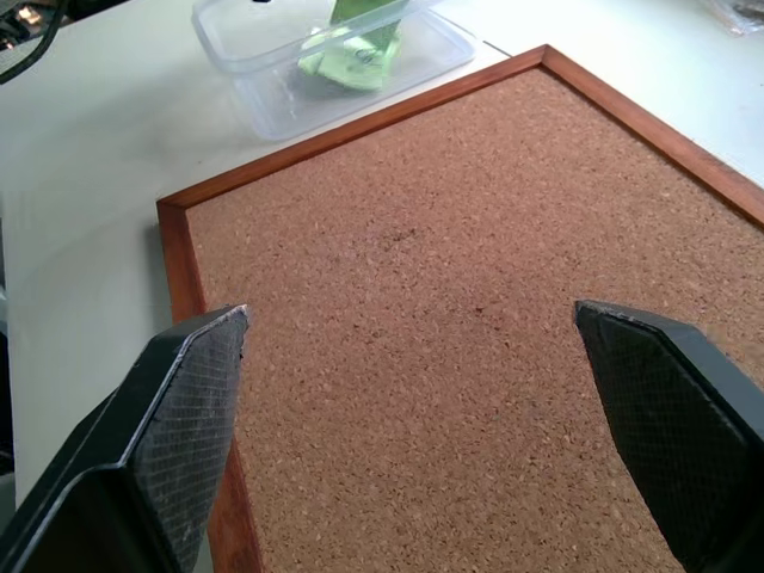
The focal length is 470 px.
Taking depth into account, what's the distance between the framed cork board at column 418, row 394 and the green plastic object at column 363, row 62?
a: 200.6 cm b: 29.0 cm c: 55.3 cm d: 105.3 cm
b: 29.0 cm
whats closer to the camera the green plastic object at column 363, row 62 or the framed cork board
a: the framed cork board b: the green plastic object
a: the framed cork board
